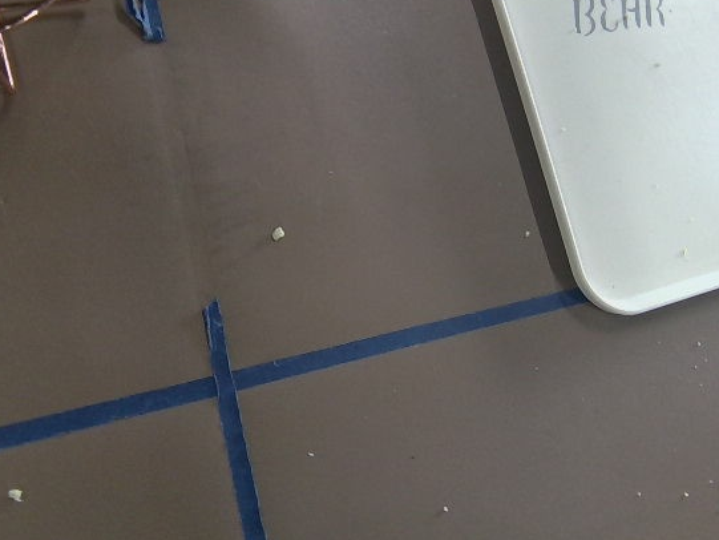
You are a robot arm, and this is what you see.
Is the point at column 116, row 405 less than 20 inches out from the lens?
yes
Tell me the distance between the camera and the point at column 150, row 350. I need it in inches. Reply in plain English.
It's roughly 11.4 inches from the lens.
Distance of the point at column 492, row 310 relative to the point at column 116, row 405? I need it in inches. Reply in plain English.
Roughly 7.9 inches in a straight line.
Straight-line distance, the point at column 718, row 357 to the point at column 72, row 367? I need it in inches. Reply in plain English.
~14.8 inches
Give me the depth of the point at column 324, row 103. I need it in inches. Reply in plain English.
That's 13.3 inches.
Say whether the point at column 299, row 270 is located less than 30 inches from the camera that shot this.
yes
How far does the point at column 718, row 357 lie from the point of view of this shot? I need it in inches. Reply in plain English.
It's about 15.4 inches away.
Give me the range from the camera to the point at column 492, row 310. I need it in inches. Reply in plain English.
It's about 13.7 inches away.
